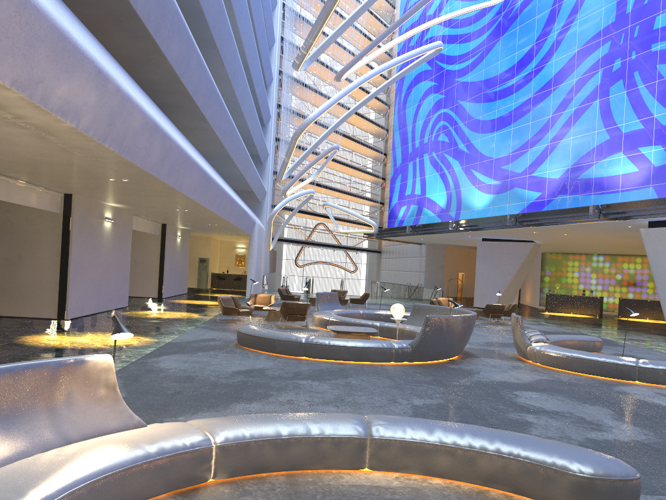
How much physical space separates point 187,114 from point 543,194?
53.7ft

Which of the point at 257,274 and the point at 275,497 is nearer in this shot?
the point at 275,497

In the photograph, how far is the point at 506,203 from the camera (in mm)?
29114

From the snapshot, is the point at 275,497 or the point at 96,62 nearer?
the point at 275,497

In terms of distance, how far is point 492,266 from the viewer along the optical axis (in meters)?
33.7

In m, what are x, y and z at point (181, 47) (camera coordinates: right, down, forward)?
(-3.28, -4.80, 12.45)

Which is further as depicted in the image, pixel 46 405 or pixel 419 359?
pixel 419 359

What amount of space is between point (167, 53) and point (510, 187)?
2099cm

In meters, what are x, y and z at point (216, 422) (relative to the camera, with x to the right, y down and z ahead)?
(-0.99, 1.30, 4.93)

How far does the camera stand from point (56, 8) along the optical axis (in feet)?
21.4

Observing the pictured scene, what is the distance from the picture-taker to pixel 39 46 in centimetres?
599

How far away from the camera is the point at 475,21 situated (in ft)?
107

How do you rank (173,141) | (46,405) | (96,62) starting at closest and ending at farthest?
1. (46,405)
2. (96,62)
3. (173,141)

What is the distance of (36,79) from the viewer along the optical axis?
6228 mm

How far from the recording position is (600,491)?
4315mm

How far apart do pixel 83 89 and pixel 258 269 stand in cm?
2809

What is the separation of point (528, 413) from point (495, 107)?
25659mm

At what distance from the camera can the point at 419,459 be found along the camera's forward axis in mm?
4987

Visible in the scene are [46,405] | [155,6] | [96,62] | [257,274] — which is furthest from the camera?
[257,274]

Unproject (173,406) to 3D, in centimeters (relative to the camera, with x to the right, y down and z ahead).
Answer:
(-195, 167, 705)

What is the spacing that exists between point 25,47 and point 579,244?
31.7 metres

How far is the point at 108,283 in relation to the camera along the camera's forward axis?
18.8 metres

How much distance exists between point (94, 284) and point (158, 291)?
29.3 feet
